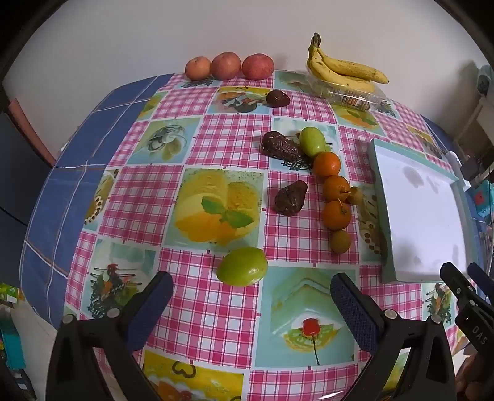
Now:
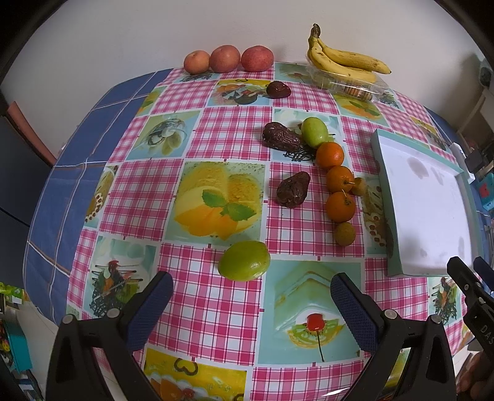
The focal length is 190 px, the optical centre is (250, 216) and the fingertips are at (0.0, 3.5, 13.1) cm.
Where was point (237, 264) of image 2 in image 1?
[235, 270]
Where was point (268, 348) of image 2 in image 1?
[265, 351]
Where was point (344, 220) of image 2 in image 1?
[339, 228]
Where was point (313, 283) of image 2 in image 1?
[309, 289]
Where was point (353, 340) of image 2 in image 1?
[351, 342]
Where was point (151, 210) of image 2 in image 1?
[151, 215]
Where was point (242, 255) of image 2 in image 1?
[241, 261]
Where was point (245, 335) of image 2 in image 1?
[242, 339]
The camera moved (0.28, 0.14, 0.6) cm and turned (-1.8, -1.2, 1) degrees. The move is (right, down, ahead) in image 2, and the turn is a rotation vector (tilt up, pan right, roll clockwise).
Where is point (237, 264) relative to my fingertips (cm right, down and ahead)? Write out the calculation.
In image 1: (235, 270)
Lens distortion: small
With the camera's turn undone = (235, 270) rotated by (1.8, 1.2, -1) degrees = (240, 264)
Disparity in x = 240 - 237 = 3 px, too small to triangulate
Depth by eye ≈ 16.6 cm
Right of the camera = (x - centre x) · depth / focal length = (237 - 250) · 16.6 / 190 = -1.1 cm
Down from the camera = (y - centre y) · depth / focal length = (264 - 216) · 16.6 / 190 = 4.2 cm
Offset = (right, down, depth) - fingertips = (-1.1, 4.2, 16.6) - (0.0, 3.5, 13.1) = (-1.1, 0.7, 3.5) cm
Between the fingers? no
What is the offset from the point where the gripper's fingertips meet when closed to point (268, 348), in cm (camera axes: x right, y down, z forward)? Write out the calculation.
In image 1: (265, 351)
Lens distortion: too large to triangulate
Depth by eye ≈ 15.4 cm
Right of the camera ≈ 1.8 cm
Down from the camera ≈ 12.9 cm
Offset = (right, down, depth) - fingertips = (1.8, 12.9, 15.4) - (0.0, 3.5, 13.1) = (1.8, 9.4, 2.3) cm
Between the fingers? no
